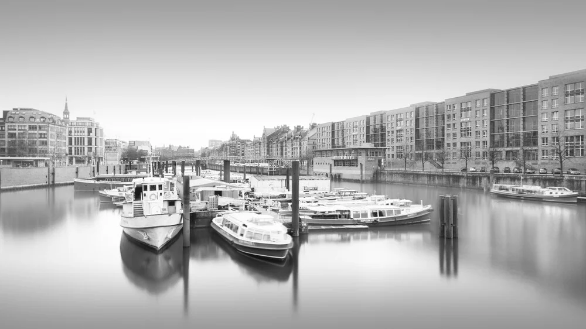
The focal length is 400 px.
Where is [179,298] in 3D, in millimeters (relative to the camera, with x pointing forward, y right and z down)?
(16734, -4757, 5588)

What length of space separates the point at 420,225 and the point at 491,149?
1746 inches

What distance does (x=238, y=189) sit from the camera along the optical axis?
36.4m

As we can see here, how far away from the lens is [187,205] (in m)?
23.2

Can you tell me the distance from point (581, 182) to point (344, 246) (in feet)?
116

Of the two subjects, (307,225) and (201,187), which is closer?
(307,225)

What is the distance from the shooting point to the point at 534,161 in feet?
203

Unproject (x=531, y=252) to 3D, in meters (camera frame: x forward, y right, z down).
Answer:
(23.28, 13.86, 5.09)

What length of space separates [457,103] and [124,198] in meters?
61.7

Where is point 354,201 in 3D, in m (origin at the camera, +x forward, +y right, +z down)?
(35.28, 5.39, 3.27)

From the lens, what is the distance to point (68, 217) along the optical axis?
1422 inches

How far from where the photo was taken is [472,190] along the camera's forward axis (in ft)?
184

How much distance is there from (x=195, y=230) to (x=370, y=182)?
5288 cm

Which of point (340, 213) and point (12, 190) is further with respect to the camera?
point (12, 190)

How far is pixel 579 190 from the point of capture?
1758 inches

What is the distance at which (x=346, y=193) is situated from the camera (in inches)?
1694

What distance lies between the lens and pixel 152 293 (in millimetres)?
17219

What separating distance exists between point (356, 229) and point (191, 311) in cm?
1598

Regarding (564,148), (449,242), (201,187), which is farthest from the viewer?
(564,148)

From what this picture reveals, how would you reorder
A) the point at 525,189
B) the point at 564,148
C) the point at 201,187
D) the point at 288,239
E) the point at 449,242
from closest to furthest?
the point at 288,239, the point at 449,242, the point at 201,187, the point at 525,189, the point at 564,148

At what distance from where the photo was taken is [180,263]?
20.9 meters

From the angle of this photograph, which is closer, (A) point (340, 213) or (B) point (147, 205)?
(B) point (147, 205)

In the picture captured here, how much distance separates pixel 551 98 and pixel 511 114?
8.37 meters
